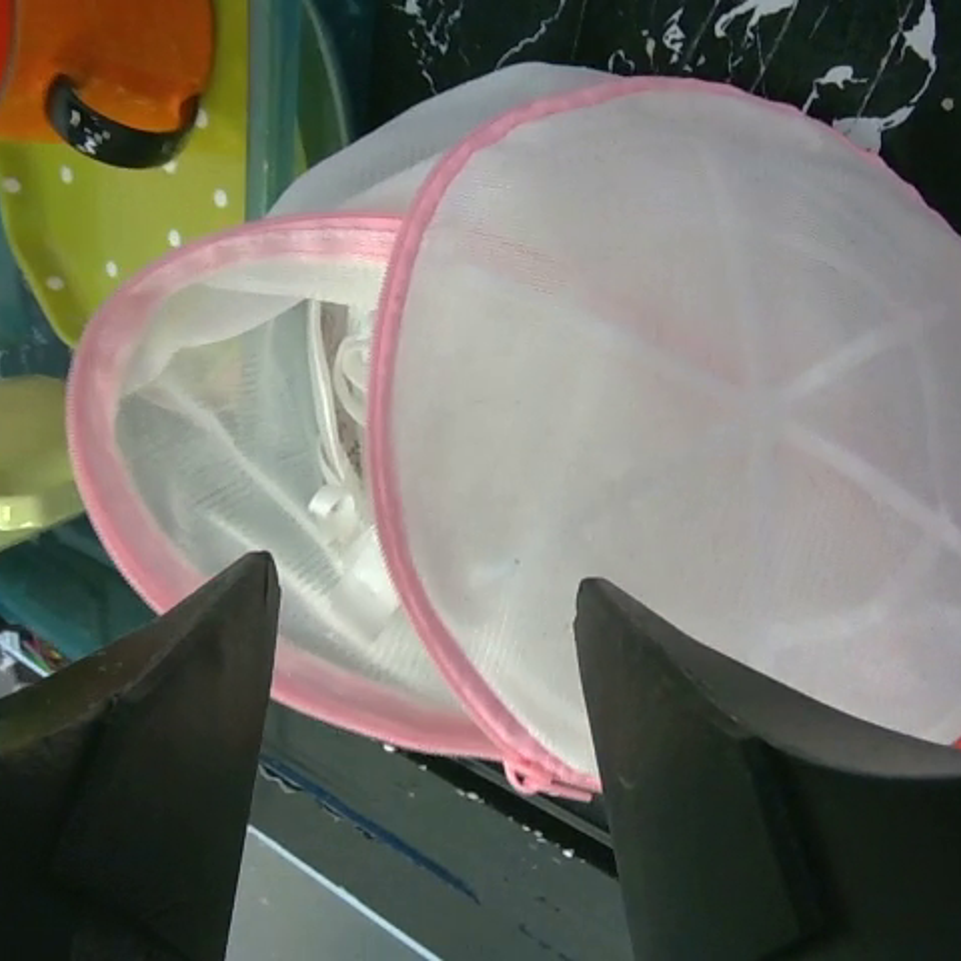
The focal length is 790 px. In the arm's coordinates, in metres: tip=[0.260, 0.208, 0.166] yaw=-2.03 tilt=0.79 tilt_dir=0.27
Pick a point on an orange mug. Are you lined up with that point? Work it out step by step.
Orange mug: at (105, 75)
Where the gripper would land, going straight down: (460, 563)
Error right in the image ≈ -0.172 m
Error up in the image ≈ 0.117 m
Image right, in the arm's axes = (cos(yaw), sin(yaw)) = (cos(-2.03), sin(-2.03)) = (-0.443, -0.896)
Image up, in the arm's axes = (-sin(yaw), cos(yaw)) = (0.896, -0.443)
Move = error right × image right + error up × image up = -0.172 × (-0.443, -0.896) + 0.117 × (0.896, -0.443) = (0.181, 0.102) m
Target = tip + move = (0.260, 0.208) + (0.181, 0.102) = (0.441, 0.310) m
Distance to move = √(0.181² + 0.102²) = 0.208 m
Lined up (within 0.02 m)? 0.208 ≥ 0.02, so no
